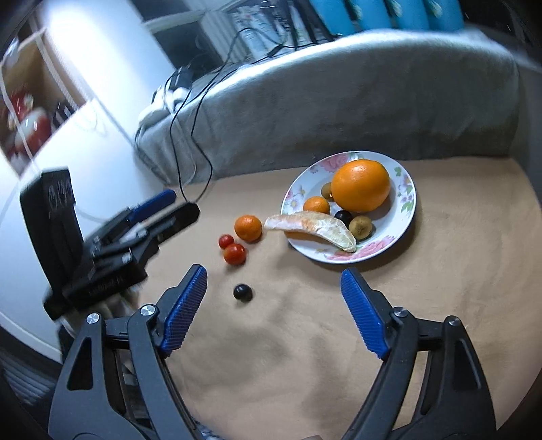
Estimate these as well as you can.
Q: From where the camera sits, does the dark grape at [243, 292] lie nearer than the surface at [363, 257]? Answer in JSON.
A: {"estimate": false}
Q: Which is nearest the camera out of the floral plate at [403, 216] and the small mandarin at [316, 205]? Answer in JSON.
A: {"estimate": "floral plate"}
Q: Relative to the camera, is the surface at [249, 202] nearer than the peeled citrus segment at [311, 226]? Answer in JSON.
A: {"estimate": false}
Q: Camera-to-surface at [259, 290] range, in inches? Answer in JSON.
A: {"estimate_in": 10.1}
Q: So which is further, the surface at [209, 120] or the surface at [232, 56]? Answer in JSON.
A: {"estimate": "surface at [232, 56]"}
